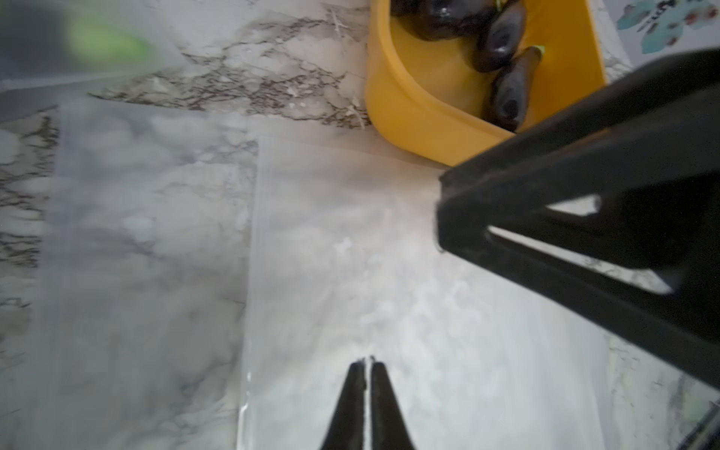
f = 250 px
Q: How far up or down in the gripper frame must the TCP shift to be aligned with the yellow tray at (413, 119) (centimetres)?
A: Up 7 centimeters.
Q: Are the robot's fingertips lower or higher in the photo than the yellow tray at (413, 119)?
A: Lower.
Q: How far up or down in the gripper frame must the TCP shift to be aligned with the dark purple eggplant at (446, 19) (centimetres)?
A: Up 15 centimeters.
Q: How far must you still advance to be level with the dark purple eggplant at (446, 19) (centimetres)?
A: Around 25 centimeters.
